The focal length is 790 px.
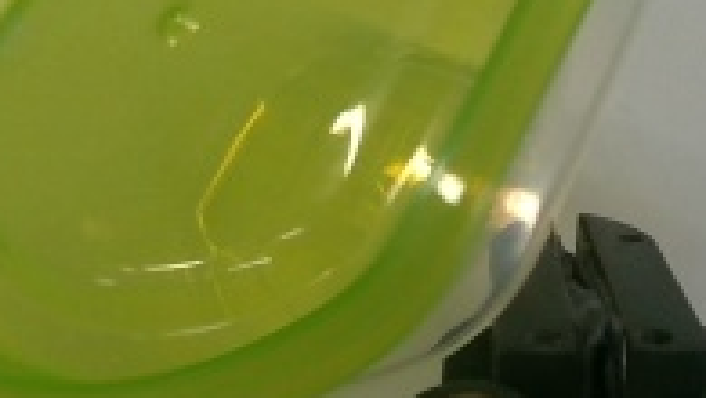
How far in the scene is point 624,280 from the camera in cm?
8.6

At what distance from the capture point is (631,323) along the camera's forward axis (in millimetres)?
77

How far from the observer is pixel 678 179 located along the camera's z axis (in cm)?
13.3

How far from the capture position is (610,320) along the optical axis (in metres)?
0.081

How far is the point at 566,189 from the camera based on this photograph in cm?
13.5

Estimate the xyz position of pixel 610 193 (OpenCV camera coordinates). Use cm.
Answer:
(4.7, -0.1, 13.8)

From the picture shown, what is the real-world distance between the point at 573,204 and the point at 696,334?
0.060 metres

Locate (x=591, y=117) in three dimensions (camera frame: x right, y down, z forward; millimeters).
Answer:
(44, -15, 140)

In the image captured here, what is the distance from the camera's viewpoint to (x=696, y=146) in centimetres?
13.4

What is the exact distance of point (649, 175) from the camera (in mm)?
136

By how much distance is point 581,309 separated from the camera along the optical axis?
0.085 m

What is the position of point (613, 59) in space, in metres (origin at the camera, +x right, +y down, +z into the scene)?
(0.050, -0.027, 0.145)

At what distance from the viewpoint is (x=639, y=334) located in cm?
7.5
